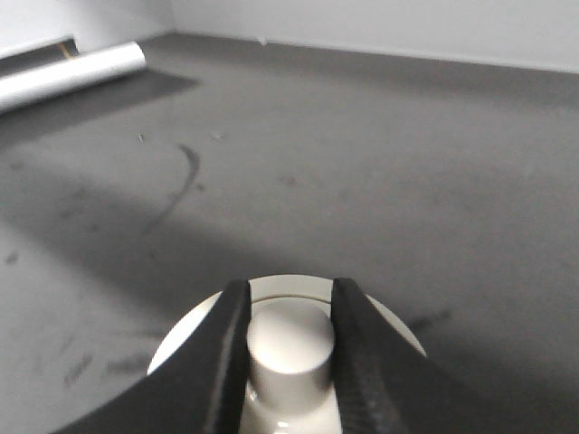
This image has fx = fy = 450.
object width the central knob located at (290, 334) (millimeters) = 19
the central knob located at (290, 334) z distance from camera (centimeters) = 11.2
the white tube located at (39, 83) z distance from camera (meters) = 0.585
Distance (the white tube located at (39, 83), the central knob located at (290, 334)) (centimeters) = 60.3
